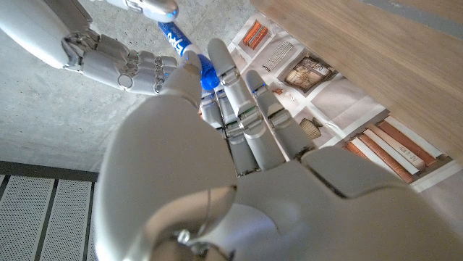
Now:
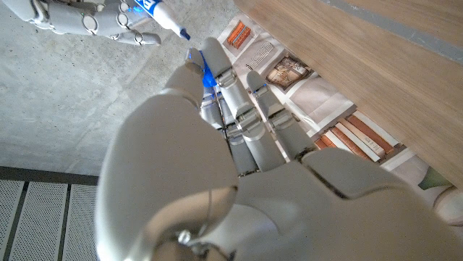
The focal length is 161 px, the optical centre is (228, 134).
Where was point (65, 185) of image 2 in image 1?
[89, 183]
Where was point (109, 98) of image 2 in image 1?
[128, 102]
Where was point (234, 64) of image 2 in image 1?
[250, 65]
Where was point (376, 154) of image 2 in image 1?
[414, 166]
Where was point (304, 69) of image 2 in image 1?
[327, 70]
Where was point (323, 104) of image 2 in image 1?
[349, 108]
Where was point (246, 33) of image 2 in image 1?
[263, 33]
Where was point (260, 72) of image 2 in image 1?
[277, 74]
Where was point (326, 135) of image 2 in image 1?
[353, 142]
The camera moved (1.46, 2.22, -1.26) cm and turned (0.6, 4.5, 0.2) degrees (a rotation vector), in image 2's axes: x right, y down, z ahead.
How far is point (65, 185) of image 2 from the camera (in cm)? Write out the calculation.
Same point in image 1: (89, 183)
Lens distortion: small, but non-square pixels can throw off triangulation
Estimated depth ≈ 111.7 cm
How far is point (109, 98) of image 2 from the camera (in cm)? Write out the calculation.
Same point in image 1: (128, 102)
Lens distortion: small
Corrected for the turn = (128, 102) rotated by (-0.6, -4.5, -0.2) degrees = (110, 102)
Disparity in y = 102 − 98 = 4 px, too small to triangulate
Estimated depth ≈ 92.5 cm
